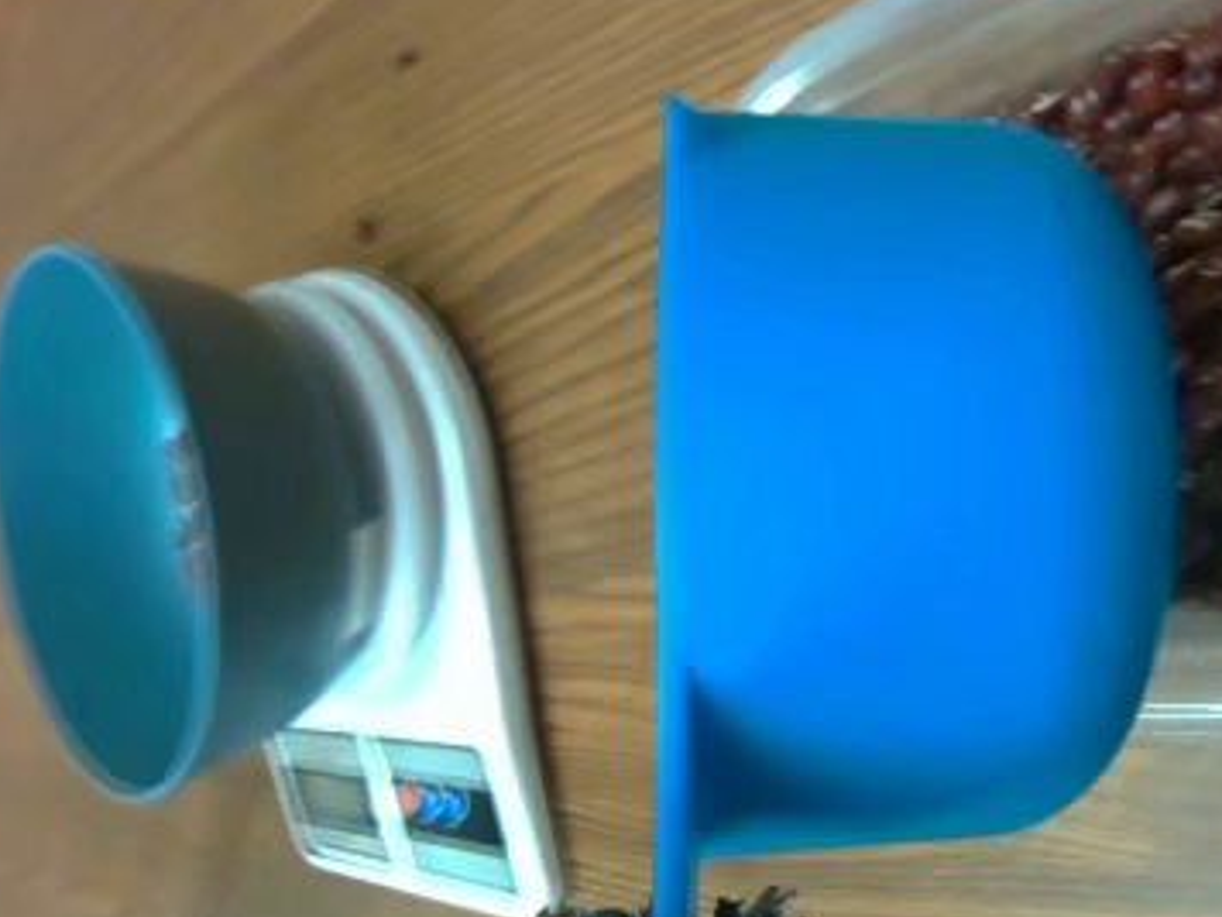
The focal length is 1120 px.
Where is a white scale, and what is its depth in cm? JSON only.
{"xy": [406, 760], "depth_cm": 38.5}
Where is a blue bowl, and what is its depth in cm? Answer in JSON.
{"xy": [228, 654], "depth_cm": 29.0}
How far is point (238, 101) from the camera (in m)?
0.436
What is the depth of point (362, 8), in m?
0.376
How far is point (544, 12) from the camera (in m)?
0.320
